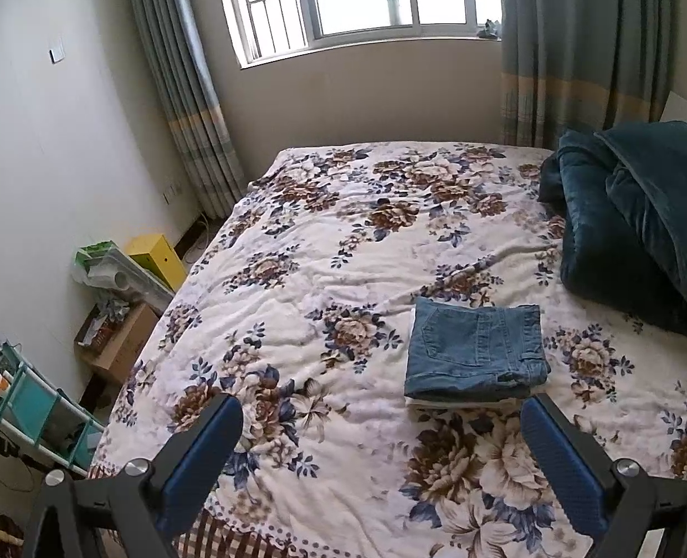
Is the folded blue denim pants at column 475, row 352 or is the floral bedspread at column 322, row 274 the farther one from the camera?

The floral bedspread.

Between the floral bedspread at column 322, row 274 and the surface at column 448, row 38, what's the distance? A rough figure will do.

1269 mm.

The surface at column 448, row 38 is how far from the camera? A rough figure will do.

1243 mm.

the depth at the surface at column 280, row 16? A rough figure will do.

1535 mm.

